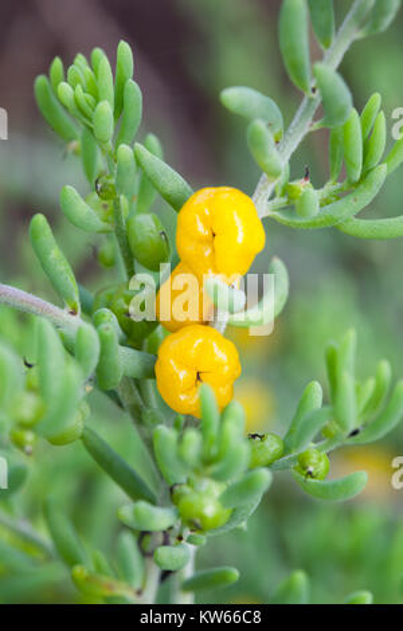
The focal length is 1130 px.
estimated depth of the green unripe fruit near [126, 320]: 9 centimeters
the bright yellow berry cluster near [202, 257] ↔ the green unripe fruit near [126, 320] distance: 1 centimeter
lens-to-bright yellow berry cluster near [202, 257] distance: 9 centimeters
